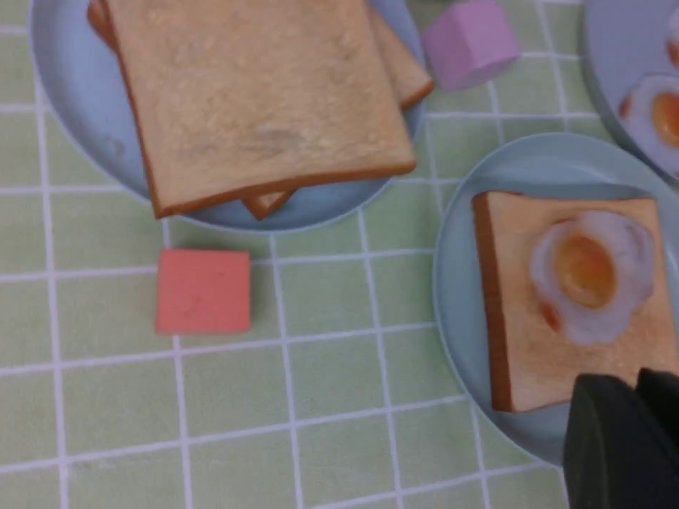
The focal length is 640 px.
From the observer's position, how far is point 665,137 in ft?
1.325

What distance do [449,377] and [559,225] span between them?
0.104m

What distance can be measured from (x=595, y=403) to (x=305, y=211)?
226mm

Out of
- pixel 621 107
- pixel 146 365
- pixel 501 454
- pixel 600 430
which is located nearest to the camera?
pixel 600 430

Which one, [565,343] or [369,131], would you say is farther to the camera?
[565,343]

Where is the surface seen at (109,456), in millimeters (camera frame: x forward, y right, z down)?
(274, -96, 84)

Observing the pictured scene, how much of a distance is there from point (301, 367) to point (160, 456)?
72 millimetres

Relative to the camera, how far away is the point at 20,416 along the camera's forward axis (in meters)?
0.268

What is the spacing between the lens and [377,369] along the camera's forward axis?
1.040ft

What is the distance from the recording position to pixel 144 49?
0.267 metres

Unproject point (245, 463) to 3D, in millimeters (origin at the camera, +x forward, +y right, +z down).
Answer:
(289, -42, 94)

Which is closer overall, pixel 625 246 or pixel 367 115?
pixel 367 115

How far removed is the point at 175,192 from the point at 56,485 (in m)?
0.128

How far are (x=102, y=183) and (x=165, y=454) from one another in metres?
0.124

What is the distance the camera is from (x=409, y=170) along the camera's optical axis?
0.292 meters

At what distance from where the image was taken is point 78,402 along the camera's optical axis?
275mm

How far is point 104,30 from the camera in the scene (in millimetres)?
285

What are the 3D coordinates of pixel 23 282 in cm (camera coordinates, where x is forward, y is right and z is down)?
(28.0, -13.3, 1.2)

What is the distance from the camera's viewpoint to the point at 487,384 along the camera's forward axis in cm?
33.1

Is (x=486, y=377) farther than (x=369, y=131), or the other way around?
(x=486, y=377)

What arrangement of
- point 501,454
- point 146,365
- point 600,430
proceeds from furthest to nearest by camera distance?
point 501,454
point 146,365
point 600,430

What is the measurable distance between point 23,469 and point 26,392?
30 millimetres

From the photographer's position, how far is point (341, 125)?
0.935 feet
